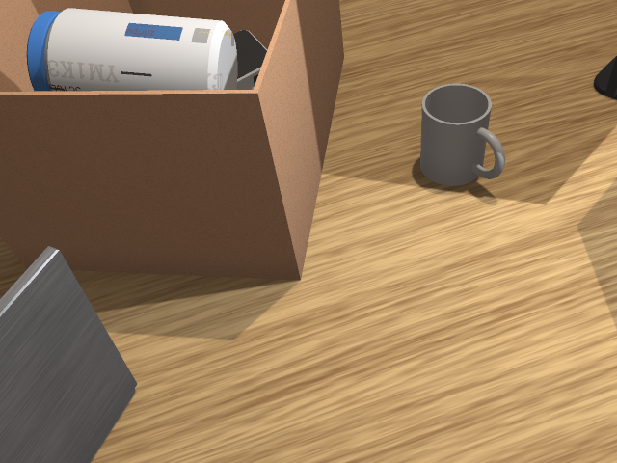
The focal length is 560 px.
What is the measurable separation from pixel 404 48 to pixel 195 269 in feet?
1.51

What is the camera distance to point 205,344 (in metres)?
0.52

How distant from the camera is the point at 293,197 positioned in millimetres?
515

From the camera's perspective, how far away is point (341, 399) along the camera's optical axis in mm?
470

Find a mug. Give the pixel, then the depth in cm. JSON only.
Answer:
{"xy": [457, 142], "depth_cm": 57.1}

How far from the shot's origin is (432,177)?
62.1cm

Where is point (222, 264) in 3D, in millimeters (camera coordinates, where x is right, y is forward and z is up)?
(-85, 558, -33)

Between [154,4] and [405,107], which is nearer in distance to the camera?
[405,107]

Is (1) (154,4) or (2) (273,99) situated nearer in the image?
(2) (273,99)

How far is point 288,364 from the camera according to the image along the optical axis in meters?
0.50

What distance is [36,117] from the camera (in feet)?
1.46

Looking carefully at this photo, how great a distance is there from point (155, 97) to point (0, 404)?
0.22 meters

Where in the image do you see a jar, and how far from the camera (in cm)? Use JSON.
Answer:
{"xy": [129, 52], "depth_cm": 44.6}

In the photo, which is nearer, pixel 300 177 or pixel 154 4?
pixel 300 177

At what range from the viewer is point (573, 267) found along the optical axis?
526mm

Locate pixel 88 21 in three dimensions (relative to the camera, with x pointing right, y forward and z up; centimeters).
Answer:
(-17.5, 45.6, 16.7)

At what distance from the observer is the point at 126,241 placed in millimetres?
552

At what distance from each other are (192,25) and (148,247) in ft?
0.70

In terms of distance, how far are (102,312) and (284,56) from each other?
1.000 ft
